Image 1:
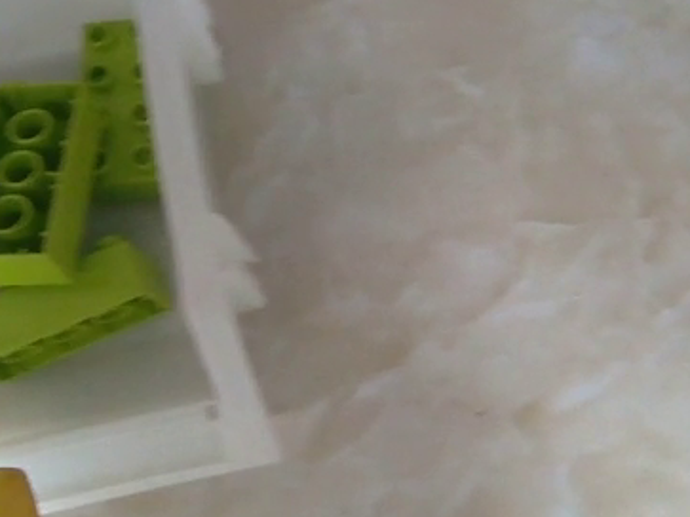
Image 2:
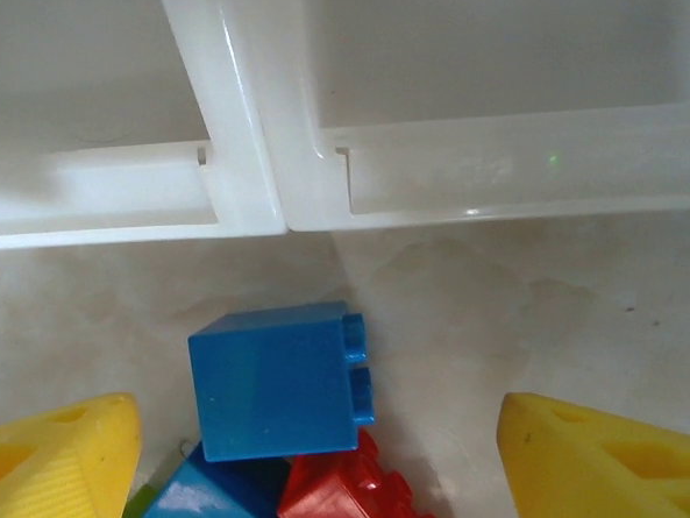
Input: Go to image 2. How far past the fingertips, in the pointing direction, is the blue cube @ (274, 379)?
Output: Along the tool axis, the blue cube @ (274, 379) sits beyond the tool tip by 1.7 centimeters.
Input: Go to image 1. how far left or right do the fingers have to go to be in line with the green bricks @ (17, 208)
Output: Measured sideways from the fingers, the position of the green bricks @ (17, 208) is 11.4 centimeters left.
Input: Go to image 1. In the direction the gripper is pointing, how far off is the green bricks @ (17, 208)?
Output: Only counting the approach direction, the green bricks @ (17, 208) is forward of the fingertip plane by 13.6 centimeters.
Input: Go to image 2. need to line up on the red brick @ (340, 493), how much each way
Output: In the wrist camera view, aligning the jaws with the red brick @ (340, 493) takes a move of 0.5 centimeters right and 3.1 centimeters down.
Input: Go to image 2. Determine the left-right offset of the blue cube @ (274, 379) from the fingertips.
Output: The left/right gap between the gripper fingers and the blue cube @ (274, 379) measures 1.1 centimeters left.
